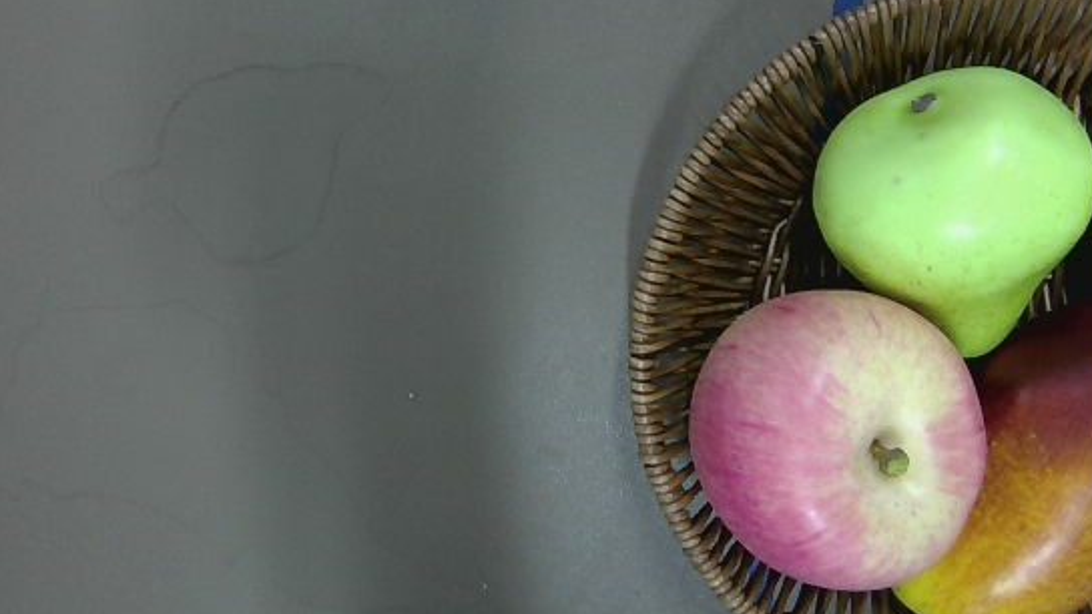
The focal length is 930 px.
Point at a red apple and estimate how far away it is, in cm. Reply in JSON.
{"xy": [836, 406], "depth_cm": 25.0}
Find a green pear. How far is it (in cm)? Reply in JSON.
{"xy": [956, 181], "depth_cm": 24.9}
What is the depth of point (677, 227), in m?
0.285
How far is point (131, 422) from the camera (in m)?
0.334
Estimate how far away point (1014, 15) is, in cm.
28.2
